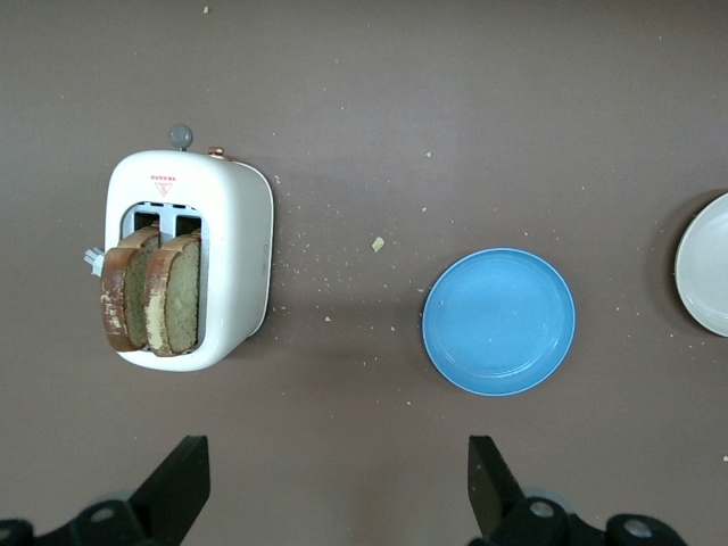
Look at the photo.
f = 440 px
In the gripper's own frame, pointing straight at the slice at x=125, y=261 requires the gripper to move up.
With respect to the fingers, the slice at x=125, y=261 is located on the left.
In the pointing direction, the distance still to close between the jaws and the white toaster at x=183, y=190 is 264 mm.
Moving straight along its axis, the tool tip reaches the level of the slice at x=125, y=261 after 215 mm.
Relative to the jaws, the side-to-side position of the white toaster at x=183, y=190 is 165 mm to the left.
